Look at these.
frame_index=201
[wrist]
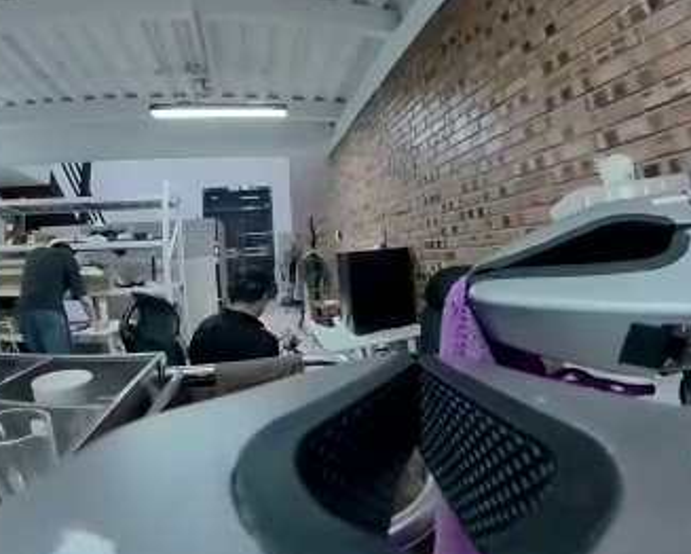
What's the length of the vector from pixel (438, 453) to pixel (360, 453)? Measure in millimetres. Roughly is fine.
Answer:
28mm
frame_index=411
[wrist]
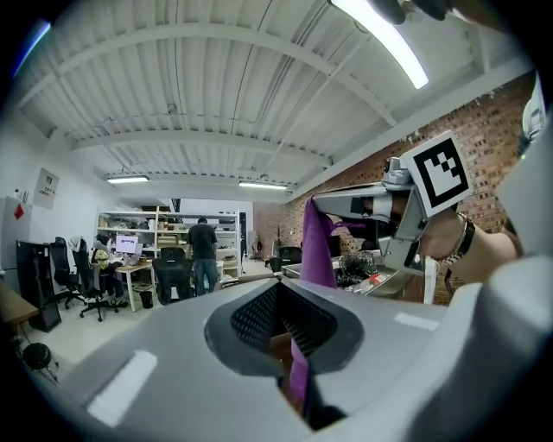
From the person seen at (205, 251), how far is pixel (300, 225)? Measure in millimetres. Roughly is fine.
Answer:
2572mm
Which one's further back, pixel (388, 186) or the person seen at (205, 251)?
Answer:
the person seen at (205, 251)
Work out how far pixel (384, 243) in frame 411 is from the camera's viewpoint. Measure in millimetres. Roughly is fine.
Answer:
136mm
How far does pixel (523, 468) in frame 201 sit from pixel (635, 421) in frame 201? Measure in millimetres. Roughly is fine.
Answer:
29mm
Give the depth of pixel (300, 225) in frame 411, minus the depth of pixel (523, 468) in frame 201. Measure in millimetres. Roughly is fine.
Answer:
3596mm
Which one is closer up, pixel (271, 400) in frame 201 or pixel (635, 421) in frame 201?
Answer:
pixel (635, 421) in frame 201
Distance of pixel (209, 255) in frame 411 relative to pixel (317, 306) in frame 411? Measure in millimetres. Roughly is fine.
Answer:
2129mm
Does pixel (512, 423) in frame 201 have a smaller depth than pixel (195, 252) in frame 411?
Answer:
yes
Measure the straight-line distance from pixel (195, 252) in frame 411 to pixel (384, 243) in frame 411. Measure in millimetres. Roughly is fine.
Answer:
2214mm
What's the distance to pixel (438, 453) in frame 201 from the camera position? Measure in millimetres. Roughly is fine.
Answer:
102mm
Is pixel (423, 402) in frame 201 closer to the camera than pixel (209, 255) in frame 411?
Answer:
yes
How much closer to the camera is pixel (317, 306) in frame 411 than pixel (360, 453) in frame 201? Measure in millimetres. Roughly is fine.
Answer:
29mm
